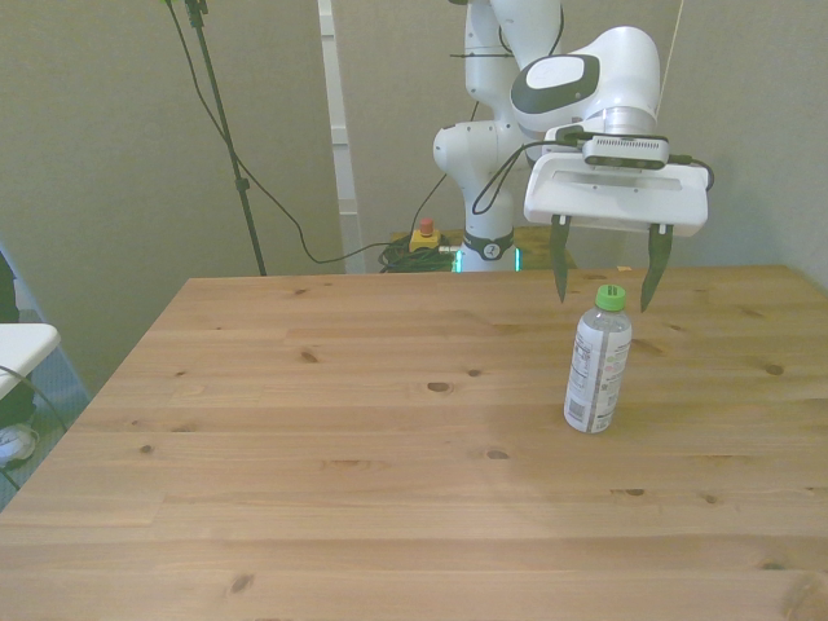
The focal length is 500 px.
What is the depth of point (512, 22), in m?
0.736
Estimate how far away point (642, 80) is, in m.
0.578
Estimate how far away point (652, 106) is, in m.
0.582
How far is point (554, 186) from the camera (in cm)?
58.5
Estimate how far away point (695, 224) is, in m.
0.549
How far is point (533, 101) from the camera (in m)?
0.612
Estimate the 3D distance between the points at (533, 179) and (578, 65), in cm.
14.7
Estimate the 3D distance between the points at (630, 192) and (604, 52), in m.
0.181
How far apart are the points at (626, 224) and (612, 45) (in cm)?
21.7
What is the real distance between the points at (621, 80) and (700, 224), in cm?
18.9
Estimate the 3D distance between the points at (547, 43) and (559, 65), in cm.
17.7
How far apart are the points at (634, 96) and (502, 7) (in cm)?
27.5
